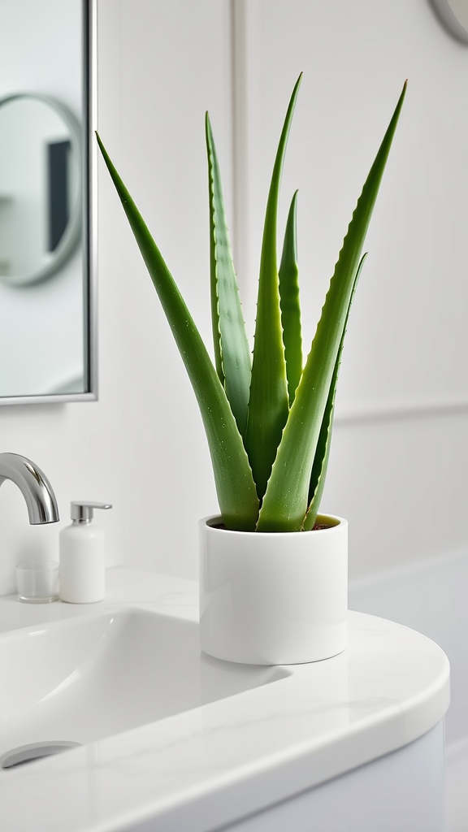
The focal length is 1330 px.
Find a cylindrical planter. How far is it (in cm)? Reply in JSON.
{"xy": [274, 593], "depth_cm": 139.6}
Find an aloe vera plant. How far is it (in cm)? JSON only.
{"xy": [274, 382], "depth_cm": 144.7}
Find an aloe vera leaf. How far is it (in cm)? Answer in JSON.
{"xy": [320, 366], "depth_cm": 139.9}
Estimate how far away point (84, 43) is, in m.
1.730
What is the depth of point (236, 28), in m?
1.980
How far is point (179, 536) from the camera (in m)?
1.958
